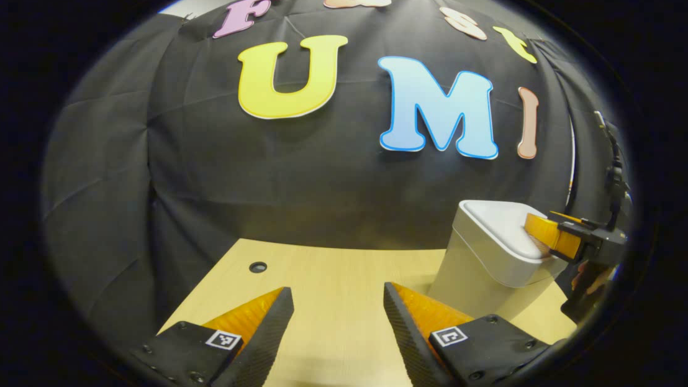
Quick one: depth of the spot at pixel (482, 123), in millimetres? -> 468 millimetres.
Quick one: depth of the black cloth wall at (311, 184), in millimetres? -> 562 millimetres.
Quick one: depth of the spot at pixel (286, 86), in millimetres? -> 480 millimetres.
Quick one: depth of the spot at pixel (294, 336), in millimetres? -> 317 millimetres.
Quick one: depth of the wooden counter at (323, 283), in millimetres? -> 499 millimetres.
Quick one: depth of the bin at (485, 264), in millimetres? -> 222 millimetres.
